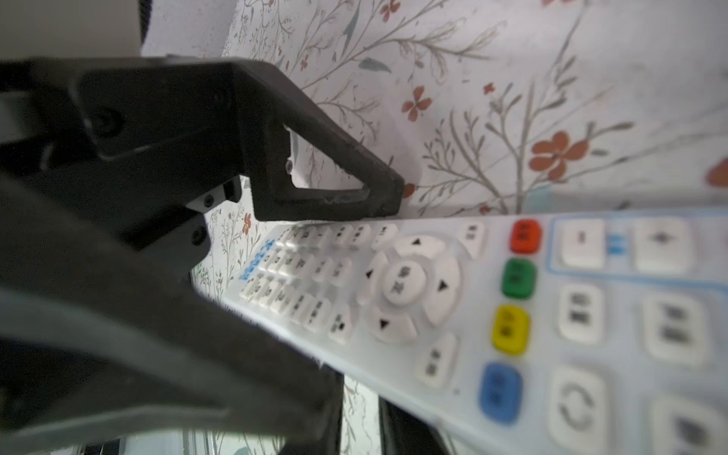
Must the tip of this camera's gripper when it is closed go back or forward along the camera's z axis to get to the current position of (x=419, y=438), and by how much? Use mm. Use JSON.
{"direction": "back", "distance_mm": 37}

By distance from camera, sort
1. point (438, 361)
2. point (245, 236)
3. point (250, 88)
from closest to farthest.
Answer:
point (438, 361)
point (250, 88)
point (245, 236)

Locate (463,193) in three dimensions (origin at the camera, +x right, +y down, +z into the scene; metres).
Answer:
(0.035, -0.009, 0.088)

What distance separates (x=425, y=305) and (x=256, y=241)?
0.570 ft

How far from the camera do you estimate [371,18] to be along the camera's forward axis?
143mm

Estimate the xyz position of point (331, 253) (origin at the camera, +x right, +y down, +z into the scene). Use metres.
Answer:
(-0.011, 0.011, 0.095)

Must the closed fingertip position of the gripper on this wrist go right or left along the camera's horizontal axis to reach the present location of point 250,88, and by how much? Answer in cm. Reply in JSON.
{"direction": "left", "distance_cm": 3.8}

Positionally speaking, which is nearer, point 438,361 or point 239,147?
point 438,361

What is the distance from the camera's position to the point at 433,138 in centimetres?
10.0

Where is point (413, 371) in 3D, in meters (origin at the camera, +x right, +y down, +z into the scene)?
(0.011, 0.030, 0.054)

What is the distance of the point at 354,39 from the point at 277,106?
0.093 metres

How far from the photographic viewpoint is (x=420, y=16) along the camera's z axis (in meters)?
0.116

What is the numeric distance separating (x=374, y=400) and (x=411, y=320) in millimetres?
60

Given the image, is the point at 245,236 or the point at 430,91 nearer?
the point at 430,91

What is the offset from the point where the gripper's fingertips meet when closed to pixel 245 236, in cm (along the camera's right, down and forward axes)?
(-10.1, -3.8, 12.9)

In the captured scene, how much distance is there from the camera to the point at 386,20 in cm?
13.4

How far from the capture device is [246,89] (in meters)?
0.092

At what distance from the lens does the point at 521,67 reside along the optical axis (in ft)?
0.266

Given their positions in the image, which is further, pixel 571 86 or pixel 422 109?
pixel 422 109

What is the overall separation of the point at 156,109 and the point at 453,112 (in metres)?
0.099

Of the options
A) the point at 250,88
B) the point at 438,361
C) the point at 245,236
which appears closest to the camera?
the point at 438,361

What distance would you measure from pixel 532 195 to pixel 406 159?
50 millimetres

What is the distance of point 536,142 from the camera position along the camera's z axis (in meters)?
0.075

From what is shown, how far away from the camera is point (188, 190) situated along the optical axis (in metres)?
0.099

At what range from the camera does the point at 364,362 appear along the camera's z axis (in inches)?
2.42

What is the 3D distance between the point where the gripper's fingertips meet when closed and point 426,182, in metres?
0.070

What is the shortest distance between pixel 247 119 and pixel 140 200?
0.044m
